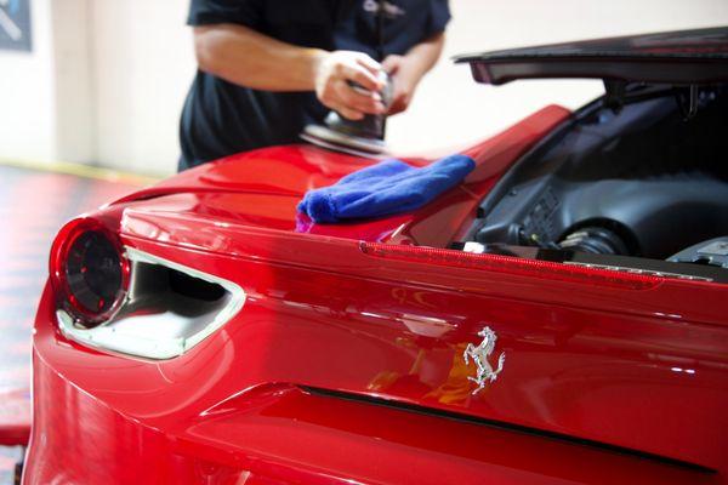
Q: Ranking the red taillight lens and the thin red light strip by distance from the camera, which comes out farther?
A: the red taillight lens
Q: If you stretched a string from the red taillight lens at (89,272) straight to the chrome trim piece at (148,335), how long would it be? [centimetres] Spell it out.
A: seventeen centimetres
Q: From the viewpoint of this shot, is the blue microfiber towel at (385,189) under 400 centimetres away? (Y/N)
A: Y
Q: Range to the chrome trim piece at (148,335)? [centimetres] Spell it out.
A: one hundred eighty-five centimetres
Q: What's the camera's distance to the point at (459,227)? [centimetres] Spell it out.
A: two hundred five centimetres
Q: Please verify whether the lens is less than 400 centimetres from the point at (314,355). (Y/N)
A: Y
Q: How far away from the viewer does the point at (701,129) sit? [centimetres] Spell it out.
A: two hundred sixty-four centimetres
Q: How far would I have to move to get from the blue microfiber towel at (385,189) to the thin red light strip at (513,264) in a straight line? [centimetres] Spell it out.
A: forty-four centimetres
